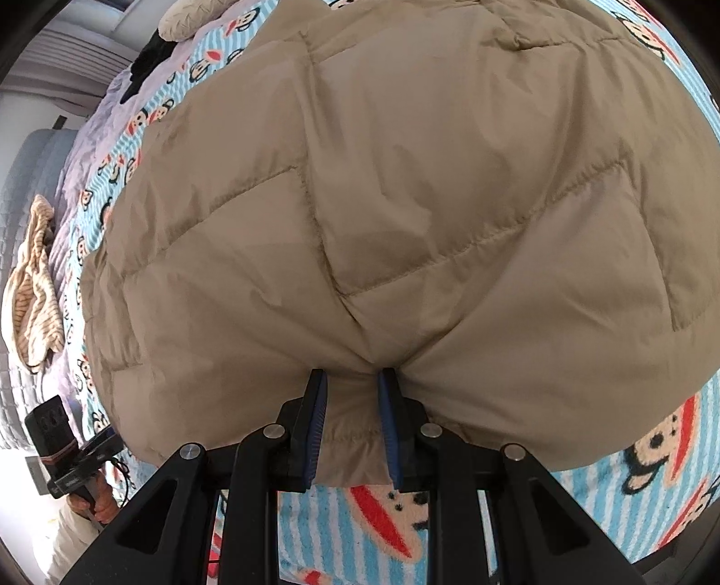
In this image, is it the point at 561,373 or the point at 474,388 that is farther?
the point at 474,388

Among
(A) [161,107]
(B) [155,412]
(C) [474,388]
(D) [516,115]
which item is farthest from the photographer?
(A) [161,107]

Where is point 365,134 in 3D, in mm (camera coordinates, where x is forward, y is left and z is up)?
(92, -2, 58)

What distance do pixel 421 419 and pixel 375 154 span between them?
0.092m

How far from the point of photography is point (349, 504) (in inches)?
5.15

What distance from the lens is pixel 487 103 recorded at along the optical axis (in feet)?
0.240

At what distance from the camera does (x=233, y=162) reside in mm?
109

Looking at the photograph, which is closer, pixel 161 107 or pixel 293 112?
pixel 293 112

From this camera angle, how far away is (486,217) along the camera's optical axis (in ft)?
0.288

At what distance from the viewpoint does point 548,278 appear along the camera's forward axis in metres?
0.077

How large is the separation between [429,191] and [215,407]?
13.8cm

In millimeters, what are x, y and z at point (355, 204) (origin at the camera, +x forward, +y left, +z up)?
(98, 1, 32)

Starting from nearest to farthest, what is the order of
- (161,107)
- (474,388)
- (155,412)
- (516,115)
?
1. (516,115)
2. (474,388)
3. (155,412)
4. (161,107)

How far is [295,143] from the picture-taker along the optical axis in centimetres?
10.2

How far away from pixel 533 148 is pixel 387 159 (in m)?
0.052

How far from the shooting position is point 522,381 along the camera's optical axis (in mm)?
85

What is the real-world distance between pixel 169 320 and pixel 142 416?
9.2cm

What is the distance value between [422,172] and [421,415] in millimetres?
83

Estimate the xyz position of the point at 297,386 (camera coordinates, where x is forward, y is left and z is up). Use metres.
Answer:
(0.116, 0.027, -0.041)

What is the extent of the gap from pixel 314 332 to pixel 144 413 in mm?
148

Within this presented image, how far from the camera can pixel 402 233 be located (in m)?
0.097

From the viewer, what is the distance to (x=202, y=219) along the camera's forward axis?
0.118m

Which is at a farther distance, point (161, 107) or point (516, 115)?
point (161, 107)
